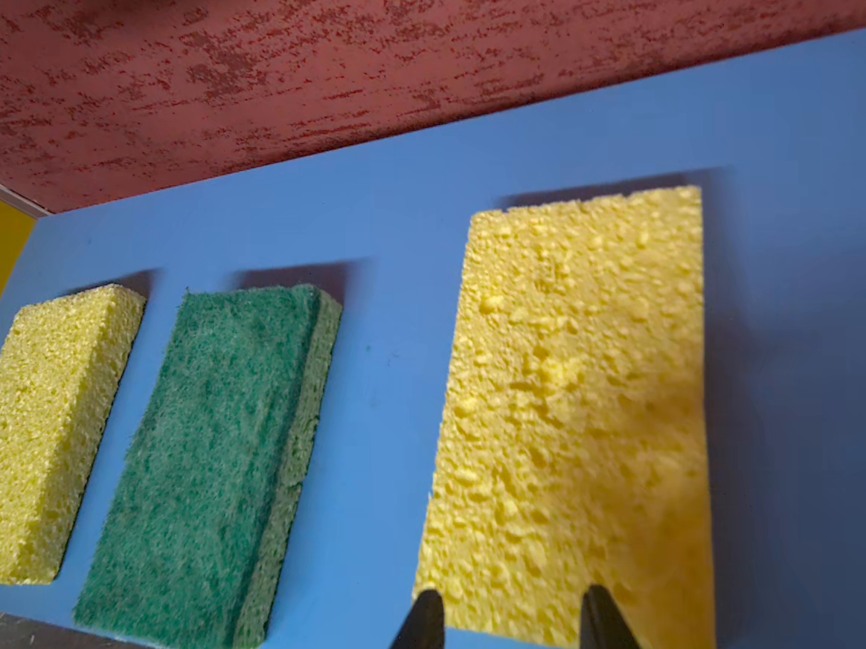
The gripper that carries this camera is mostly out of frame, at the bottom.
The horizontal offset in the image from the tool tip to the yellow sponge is 0.8 inches to the right.
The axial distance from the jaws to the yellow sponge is 2.0 inches.
